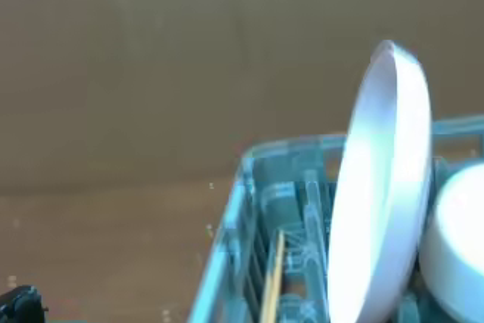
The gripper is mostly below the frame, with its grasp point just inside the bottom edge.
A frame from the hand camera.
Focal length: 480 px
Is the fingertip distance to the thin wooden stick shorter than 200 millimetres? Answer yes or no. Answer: no
